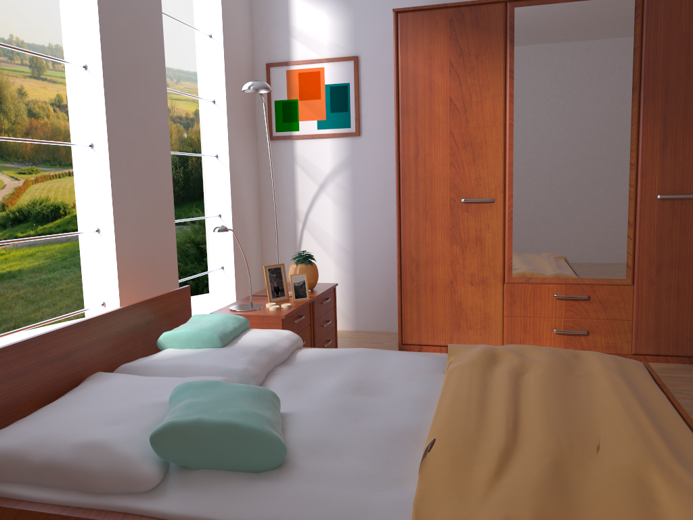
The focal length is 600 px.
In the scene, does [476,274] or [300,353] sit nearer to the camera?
[300,353]

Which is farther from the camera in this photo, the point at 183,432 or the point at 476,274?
the point at 476,274

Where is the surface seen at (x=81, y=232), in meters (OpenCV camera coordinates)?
(-1.14, -0.12, 2.59)

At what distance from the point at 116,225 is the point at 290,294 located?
0.97m

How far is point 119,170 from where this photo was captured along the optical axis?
2.70m

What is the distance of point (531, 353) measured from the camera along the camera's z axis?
234cm

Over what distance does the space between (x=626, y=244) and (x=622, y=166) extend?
1.37 ft

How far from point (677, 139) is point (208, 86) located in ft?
8.84

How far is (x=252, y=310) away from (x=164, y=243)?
0.62 m

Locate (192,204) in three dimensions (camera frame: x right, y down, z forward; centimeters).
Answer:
(-149, -54, 582)

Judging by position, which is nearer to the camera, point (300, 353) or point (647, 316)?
point (300, 353)

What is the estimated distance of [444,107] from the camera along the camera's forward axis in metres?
3.40

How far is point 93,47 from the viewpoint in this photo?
8.47ft

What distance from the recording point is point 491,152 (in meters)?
3.36

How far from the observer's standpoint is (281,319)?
274 centimetres

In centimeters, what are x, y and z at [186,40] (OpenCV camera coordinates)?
(-151, -206, 566)

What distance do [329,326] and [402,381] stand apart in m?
1.39

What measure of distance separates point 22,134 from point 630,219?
4229mm

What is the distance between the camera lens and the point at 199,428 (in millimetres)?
1463

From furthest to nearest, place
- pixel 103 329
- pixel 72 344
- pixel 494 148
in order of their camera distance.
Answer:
pixel 494 148
pixel 103 329
pixel 72 344

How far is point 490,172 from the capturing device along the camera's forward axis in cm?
338

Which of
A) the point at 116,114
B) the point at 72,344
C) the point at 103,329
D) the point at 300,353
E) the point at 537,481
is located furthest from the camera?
the point at 116,114

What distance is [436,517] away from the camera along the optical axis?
4.05 ft
